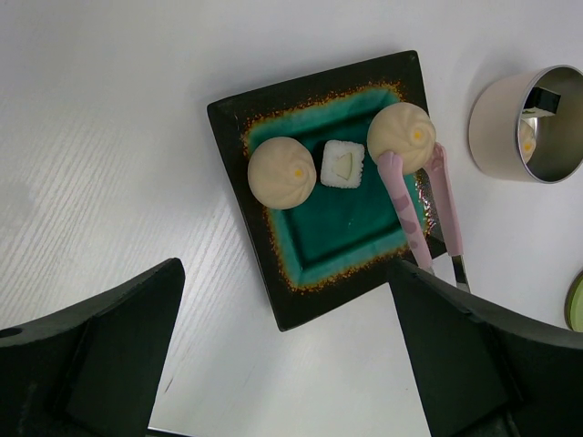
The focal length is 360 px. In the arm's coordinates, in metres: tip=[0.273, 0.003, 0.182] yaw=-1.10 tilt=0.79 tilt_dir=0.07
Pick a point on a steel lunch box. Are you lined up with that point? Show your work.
Steel lunch box: pixel (496, 127)
Where the gripper would land if lowered straight down: (217, 214)
Gap right in the image: about 0.277 m
Gap up in the image: about 0.084 m
Image right, in the arm's axes = (cos(yaw), sin(yaw)) = (cos(-1.10), sin(-1.10)) = (0.454, -0.891)
Image up, in the arm's axes = (-sin(yaw), cos(yaw)) = (0.891, 0.454)
Move = gap right * image right + gap up * image up = 0.277 * (0.454, -0.891) + 0.084 * (0.891, 0.454) = (0.201, -0.209) m
New position = tip + move = (0.273, 0.003) + (0.201, -0.209) = (0.474, -0.206) m
Length of the move = sqrt(0.201^2 + (-0.209)^2) = 0.290 m
Lined up (within 0.02 m)? 0.290 >= 0.02, so no
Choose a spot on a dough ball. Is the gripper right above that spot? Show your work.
Dough ball: pixel (402, 137)
Where the gripper would land if lowered straight down: (217, 214)
Gap right in the image: about 0.140 m
Gap up in the image: about 0.067 m
Image right, in the arm's axes = (cos(yaw), sin(yaw)) = (cos(-1.10), sin(-1.10)) = (0.454, -0.891)
Image up, in the arm's axes = (-sin(yaw), cos(yaw)) = (0.891, 0.454)
Move = gap right * image right + gap up * image up = 0.140 * (0.454, -0.891) + 0.067 * (0.891, 0.454) = (0.123, -0.094) m
New position = tip + move = (0.273, 0.003) + (0.123, -0.094) = (0.396, -0.091) m
Length of the move = sqrt(0.123^2 + (-0.094)^2) = 0.155 m
Lined up (within 0.02 m)? 0.155 >= 0.02, so no
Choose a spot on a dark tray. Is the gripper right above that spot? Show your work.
Dark tray: pixel (237, 118)
Where the gripper would land if lowered straight down: (217, 214)
Gap right in the image: about 0.013 m
Gap up in the image: about 0.079 m
Image right, in the arm's axes = (cos(yaw), sin(yaw)) = (cos(-1.10), sin(-1.10)) = (0.454, -0.891)
Image up, in the arm's axes = (-sin(yaw), cos(yaw)) = (0.891, 0.454)
Move = gap right * image right + gap up * image up = 0.013 * (0.454, -0.891) + 0.079 * (0.891, 0.454) = (0.076, 0.024) m
New position = tip + move = (0.273, 0.003) + (0.076, 0.024) = (0.349, 0.027) m
Length of the move = sqrt(0.076^2 + 0.024^2) = 0.080 m
Lined up (within 0.02 m)? 0.080 >= 0.02, so no
